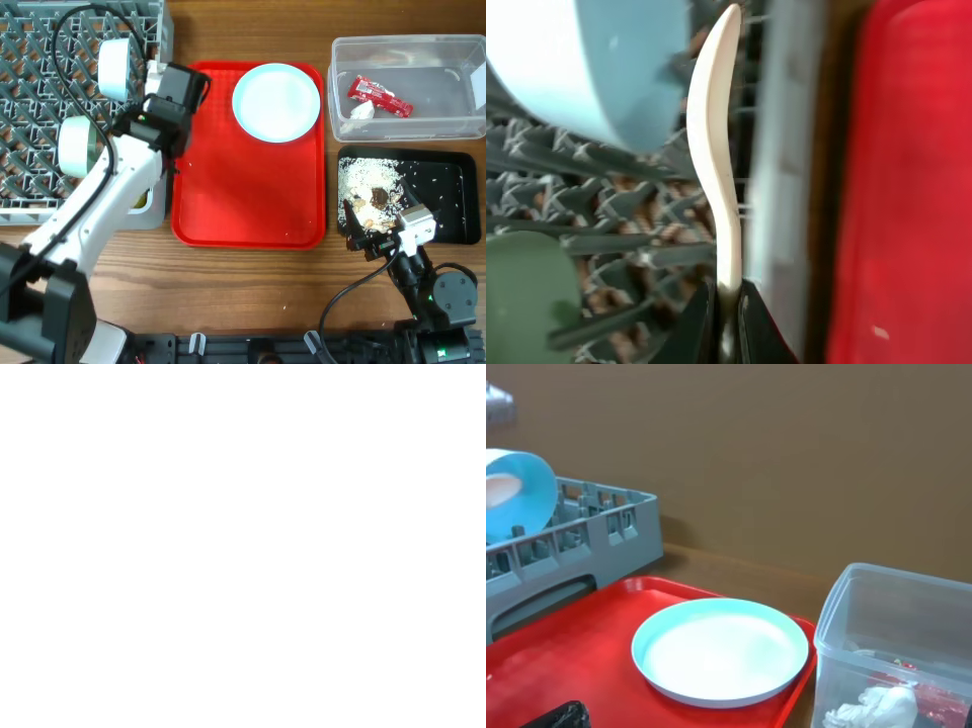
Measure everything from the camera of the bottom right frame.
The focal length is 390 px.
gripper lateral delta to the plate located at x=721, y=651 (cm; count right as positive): -6.2
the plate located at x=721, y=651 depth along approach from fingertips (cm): 27.7
